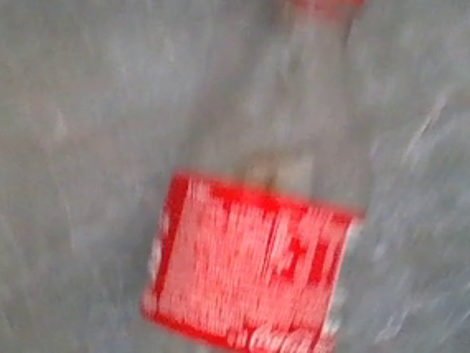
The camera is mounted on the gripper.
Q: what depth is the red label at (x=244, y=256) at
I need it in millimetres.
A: 178 millimeters.
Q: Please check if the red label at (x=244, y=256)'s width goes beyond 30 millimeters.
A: Yes.
